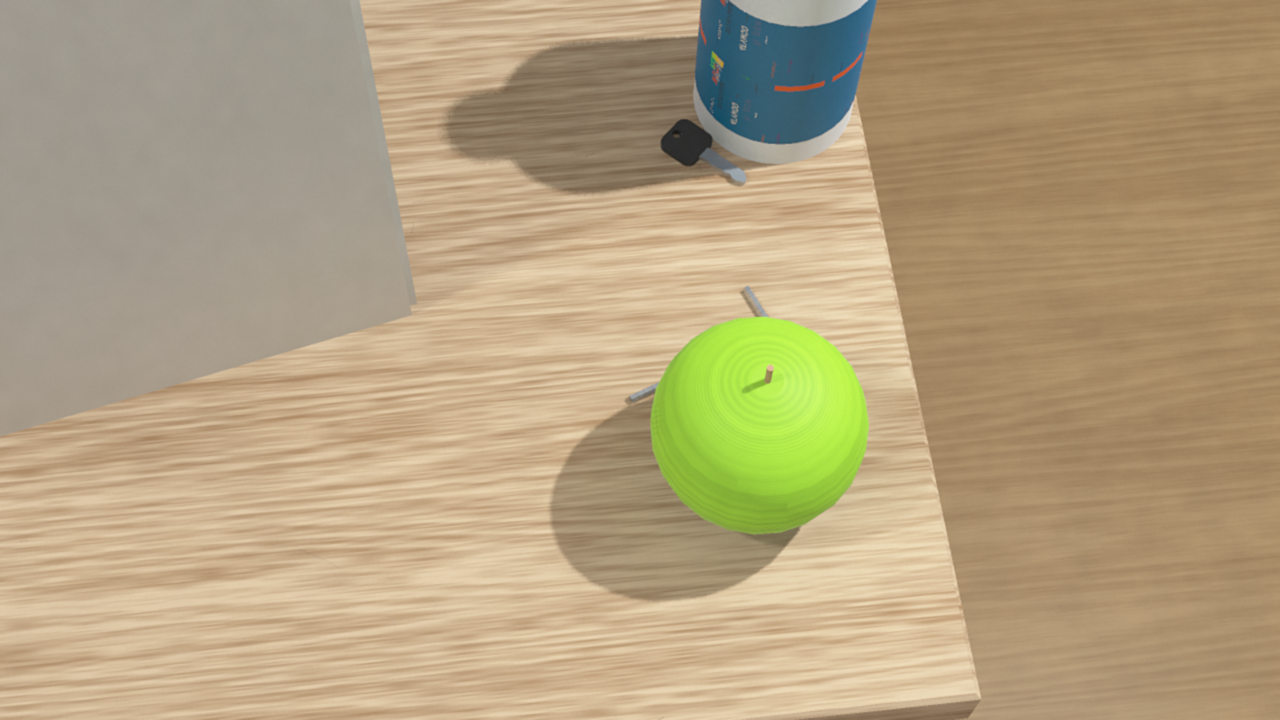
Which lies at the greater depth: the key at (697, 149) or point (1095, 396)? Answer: point (1095, 396)
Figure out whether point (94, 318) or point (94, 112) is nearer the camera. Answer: point (94, 112)
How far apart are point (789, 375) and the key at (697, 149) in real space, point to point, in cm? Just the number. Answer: 16.1
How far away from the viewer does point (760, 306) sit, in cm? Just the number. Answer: 71.2
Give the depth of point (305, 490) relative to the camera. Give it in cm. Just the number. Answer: 67.4
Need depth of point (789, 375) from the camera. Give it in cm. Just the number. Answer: 61.8
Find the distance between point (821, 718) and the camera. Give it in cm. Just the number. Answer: 64.2
